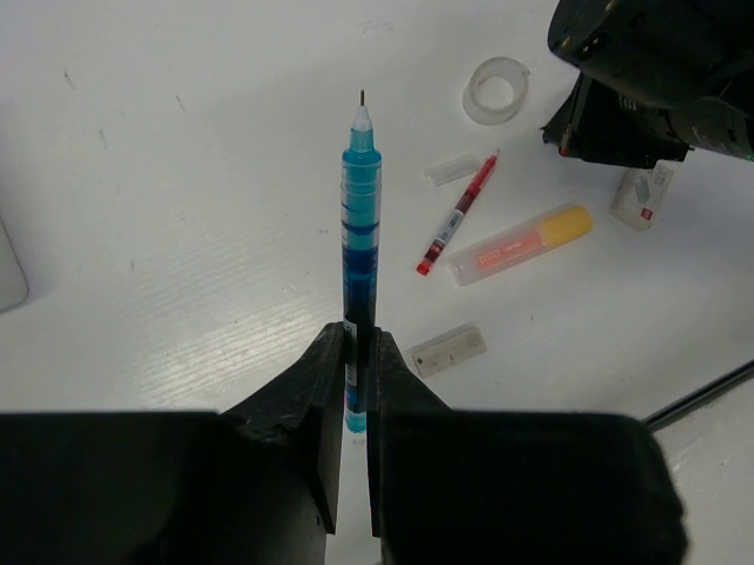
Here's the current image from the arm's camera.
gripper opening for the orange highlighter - 28 millimeters
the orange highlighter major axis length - 117 millimeters
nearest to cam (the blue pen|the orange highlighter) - The blue pen
